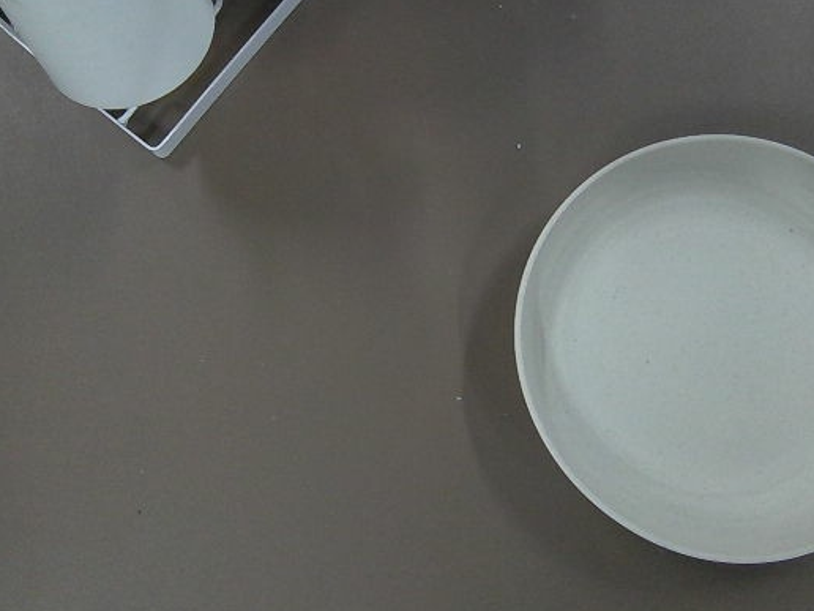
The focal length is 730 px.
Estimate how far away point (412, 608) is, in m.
0.353
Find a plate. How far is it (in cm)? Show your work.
Location: (699, 302)
Edges: (698, 136), (698, 556)
Size in pixels = 556 - 136 = 420 px
Actual size ~ 19.6 cm
Depth = focal length * actual size / size in pixels = 730 * 19.6 / 420 = 34.1 cm
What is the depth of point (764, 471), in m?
0.349
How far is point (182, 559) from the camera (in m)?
0.360
